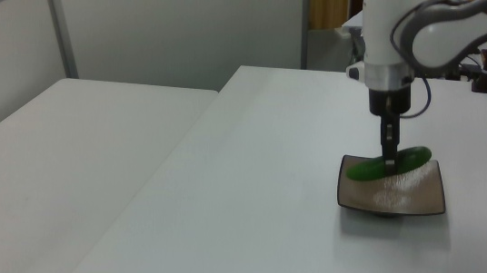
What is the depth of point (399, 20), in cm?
92.8
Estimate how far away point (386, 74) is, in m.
0.979
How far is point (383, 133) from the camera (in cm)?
105.6
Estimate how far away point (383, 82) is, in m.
0.990
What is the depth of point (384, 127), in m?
1.040
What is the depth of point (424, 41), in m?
0.842
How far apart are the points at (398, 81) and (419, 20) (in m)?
0.150
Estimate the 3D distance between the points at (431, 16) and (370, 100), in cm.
22.5
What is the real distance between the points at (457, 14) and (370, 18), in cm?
16.0
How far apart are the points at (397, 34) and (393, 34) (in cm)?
0.7
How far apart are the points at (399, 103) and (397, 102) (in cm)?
0.4
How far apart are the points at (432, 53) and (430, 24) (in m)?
0.043
